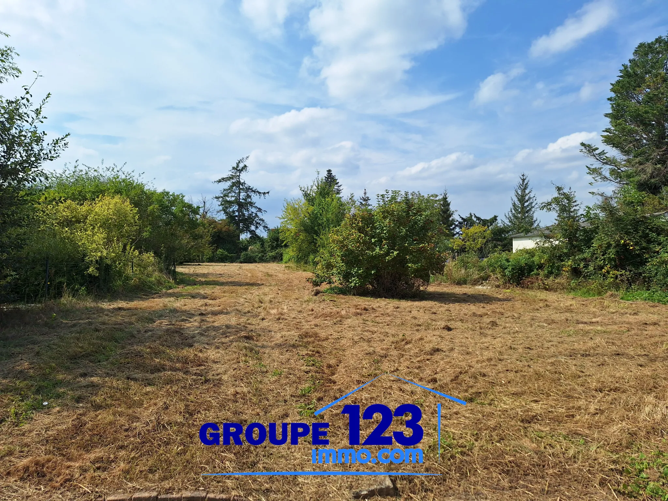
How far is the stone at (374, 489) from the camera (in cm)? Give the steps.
Edges: (351, 493), (397, 488)
True size ≈ 28.6 cm
Apparent size = √((397 − 351)² + (493 − 488)²) = 46 px
Focal length ≈ 380 px
Depth = focal length × true size / apparent size = 380 × 28.6 / 46 = 236.3 cm
